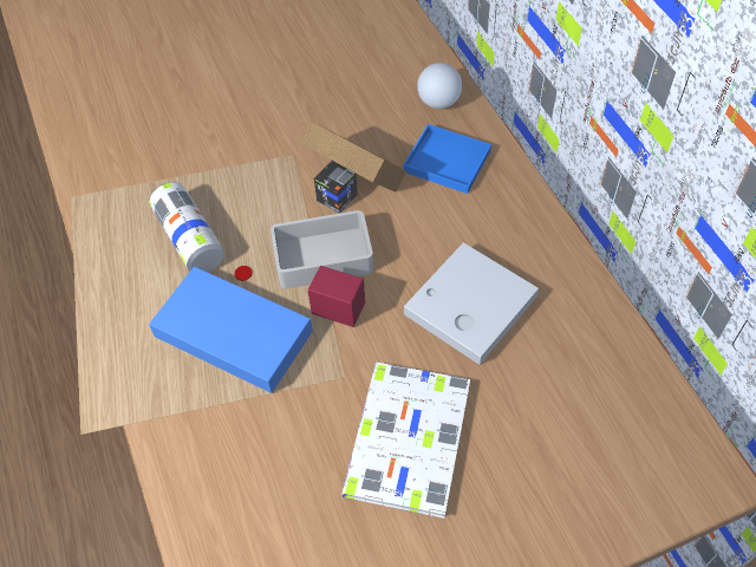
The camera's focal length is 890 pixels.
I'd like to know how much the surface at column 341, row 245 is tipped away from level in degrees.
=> 0
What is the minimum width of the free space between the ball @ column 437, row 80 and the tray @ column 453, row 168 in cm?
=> 3.2
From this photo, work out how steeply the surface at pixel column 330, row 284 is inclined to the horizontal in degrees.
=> 0
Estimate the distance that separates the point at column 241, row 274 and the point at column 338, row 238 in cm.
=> 14.0
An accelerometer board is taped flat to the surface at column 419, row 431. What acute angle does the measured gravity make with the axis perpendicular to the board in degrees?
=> 0
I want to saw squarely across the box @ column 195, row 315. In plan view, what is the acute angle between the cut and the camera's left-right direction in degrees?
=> 59
